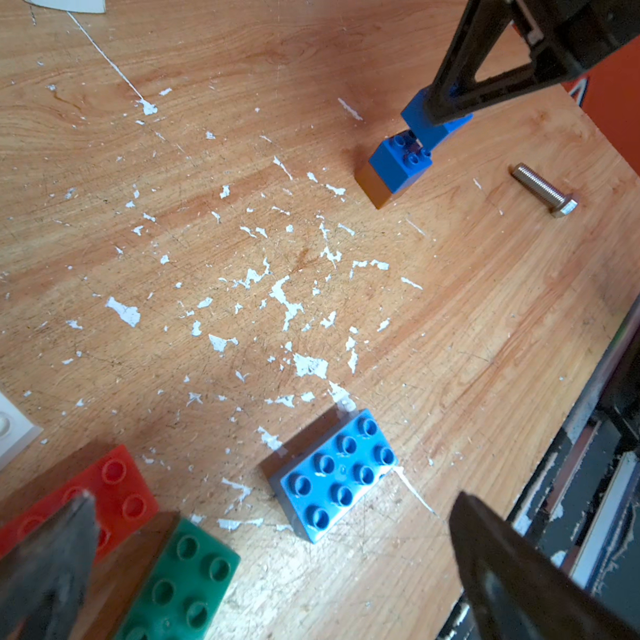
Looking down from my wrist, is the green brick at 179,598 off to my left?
Yes
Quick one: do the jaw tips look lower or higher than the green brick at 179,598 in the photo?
Higher
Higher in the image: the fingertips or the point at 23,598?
The fingertips
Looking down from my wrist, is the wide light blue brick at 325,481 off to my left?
No
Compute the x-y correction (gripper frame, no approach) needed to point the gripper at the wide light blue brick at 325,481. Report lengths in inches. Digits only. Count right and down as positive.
(1.1, 2.6)
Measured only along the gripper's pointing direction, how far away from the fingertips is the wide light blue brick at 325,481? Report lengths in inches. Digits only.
2.5
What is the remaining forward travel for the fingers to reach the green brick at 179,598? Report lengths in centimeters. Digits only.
1.9
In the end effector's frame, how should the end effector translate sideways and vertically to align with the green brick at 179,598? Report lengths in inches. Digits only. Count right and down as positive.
(-1.4, 3.0)
